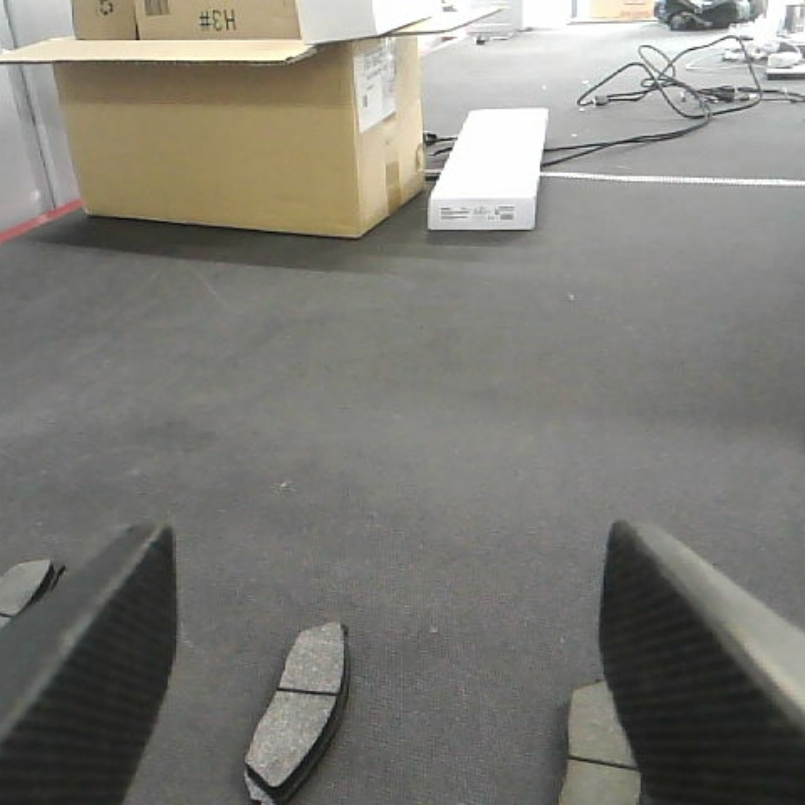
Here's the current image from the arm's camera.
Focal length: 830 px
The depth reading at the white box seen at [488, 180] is 114cm.
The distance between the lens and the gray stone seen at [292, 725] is 42cm.
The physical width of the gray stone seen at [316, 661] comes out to 3cm.
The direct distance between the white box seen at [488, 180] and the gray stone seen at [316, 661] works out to 82cm.
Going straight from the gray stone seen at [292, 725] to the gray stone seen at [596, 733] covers 15cm.
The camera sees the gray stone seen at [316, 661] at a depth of 45cm.
